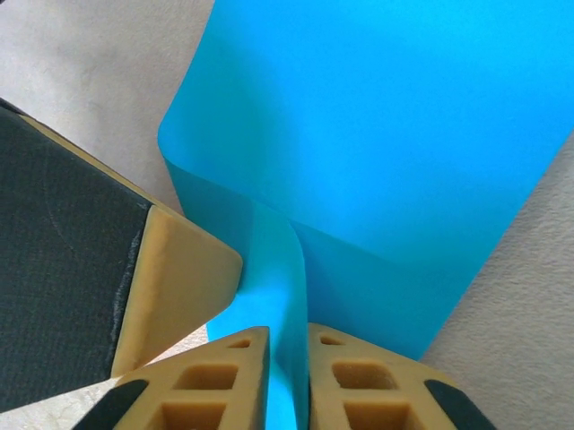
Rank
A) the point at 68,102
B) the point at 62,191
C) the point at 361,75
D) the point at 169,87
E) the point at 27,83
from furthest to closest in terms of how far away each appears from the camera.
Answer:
the point at 27,83
the point at 68,102
the point at 169,87
the point at 361,75
the point at 62,191

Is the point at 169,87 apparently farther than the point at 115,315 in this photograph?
Yes

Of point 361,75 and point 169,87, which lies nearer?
point 361,75

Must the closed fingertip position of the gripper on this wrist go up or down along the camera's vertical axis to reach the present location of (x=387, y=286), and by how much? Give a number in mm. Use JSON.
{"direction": "up", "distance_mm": 17}

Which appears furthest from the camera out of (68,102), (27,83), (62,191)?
(27,83)

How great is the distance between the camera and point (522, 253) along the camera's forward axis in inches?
2.67

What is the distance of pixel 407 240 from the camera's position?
0.255 feet

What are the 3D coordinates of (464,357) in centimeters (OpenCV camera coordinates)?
(3.8, 3.1, 7.4)

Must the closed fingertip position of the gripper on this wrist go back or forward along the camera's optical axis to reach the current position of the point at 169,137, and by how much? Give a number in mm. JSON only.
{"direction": "forward", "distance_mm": 24}

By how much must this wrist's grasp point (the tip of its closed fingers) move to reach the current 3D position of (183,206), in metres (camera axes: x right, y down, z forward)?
(-0.034, -0.036, 0.022)

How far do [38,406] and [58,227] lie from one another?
7.09 inches

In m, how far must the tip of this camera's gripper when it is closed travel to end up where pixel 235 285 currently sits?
0.021

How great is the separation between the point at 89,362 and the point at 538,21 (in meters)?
0.106

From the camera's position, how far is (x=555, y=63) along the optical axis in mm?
64

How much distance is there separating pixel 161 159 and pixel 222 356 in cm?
7.6

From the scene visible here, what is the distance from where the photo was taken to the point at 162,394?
0.196 ft

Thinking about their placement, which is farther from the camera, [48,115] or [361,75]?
[48,115]

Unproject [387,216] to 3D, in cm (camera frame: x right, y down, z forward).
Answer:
(2.3, 0.1, 8.0)

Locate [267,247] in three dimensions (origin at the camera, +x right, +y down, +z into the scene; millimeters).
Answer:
(-5, 10, 98)

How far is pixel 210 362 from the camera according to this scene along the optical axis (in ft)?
0.235

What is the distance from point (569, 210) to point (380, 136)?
38mm

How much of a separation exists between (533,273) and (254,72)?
0.082m

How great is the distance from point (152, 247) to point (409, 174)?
0.184 feet

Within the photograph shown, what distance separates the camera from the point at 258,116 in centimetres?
9.8

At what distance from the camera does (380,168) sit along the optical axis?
81 millimetres

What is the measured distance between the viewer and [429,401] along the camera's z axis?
57 mm

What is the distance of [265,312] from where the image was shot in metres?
0.098
